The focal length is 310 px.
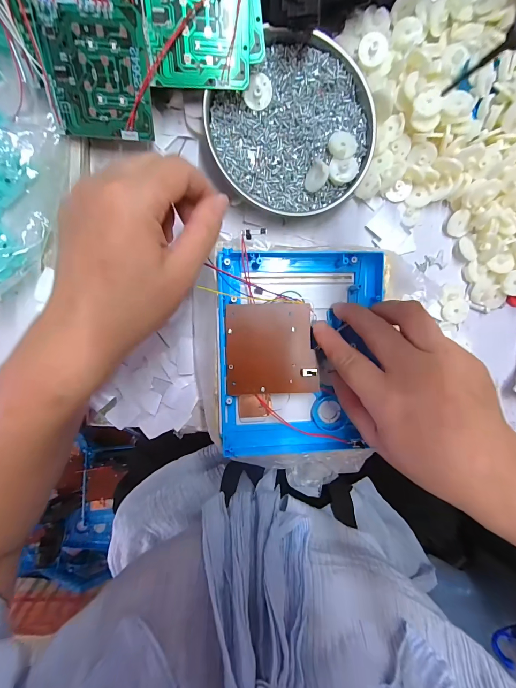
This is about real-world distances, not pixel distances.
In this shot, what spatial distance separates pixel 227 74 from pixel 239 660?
0.36m

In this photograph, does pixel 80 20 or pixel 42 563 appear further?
pixel 42 563

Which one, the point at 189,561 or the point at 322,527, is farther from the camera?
the point at 322,527

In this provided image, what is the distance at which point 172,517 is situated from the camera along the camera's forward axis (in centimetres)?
31.7

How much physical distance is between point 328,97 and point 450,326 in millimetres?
228

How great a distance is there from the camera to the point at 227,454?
247 millimetres

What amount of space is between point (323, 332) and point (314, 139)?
0.17 metres

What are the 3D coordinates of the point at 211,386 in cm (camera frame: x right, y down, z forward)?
(-3.8, 3.5, 25.2)

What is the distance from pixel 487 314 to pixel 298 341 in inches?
7.90

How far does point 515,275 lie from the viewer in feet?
0.93

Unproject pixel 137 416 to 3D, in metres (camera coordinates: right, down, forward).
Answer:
(-0.111, 0.067, 0.284)

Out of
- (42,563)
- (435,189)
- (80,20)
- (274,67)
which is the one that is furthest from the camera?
(42,563)

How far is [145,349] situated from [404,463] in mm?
220

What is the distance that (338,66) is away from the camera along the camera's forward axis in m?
0.25

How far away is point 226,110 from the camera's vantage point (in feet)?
0.81

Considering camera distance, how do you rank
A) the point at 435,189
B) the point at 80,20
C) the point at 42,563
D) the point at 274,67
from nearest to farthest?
1. the point at 80,20
2. the point at 274,67
3. the point at 435,189
4. the point at 42,563

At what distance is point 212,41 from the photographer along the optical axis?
21.3cm

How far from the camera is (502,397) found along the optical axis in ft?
1.03

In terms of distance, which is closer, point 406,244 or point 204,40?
point 204,40

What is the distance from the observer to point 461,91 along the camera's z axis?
9.73 inches

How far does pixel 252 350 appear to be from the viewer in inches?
9.74

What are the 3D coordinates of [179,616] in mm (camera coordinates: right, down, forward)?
(-44, 155, 175)

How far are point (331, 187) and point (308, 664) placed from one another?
0.32 metres
